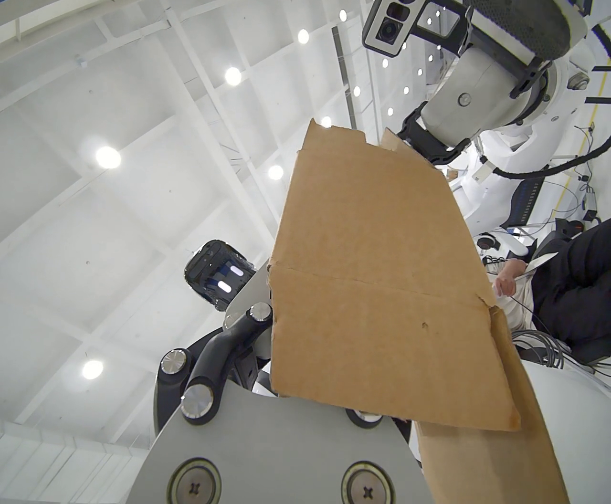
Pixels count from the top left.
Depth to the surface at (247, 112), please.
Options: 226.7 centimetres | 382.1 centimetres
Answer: 382.1 centimetres
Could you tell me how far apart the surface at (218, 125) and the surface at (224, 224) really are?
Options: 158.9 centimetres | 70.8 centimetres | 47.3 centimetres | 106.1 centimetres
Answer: 158.9 centimetres
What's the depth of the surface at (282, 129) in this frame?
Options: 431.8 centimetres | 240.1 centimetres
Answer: 431.8 centimetres
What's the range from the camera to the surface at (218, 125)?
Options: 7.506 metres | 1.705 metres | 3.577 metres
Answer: 3.577 metres
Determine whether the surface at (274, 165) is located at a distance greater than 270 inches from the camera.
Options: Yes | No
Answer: No
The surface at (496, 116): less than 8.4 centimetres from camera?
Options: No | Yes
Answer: No
